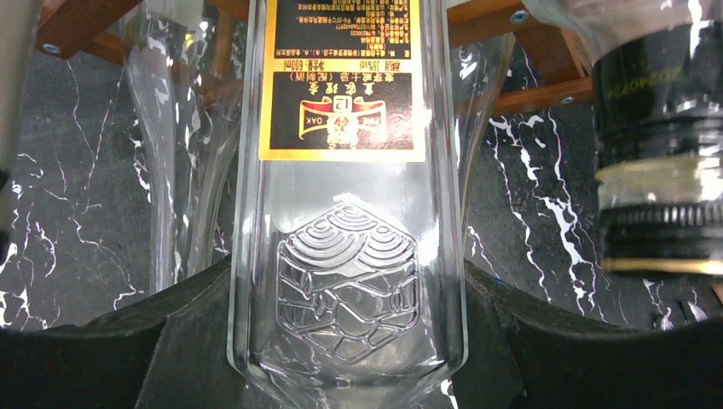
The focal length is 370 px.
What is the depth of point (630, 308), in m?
0.316
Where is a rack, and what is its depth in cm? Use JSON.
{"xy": [76, 20], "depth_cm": 17.0}
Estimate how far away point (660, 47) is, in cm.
8.0
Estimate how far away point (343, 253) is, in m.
0.100
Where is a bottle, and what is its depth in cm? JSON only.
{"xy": [347, 321], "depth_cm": 9.7}
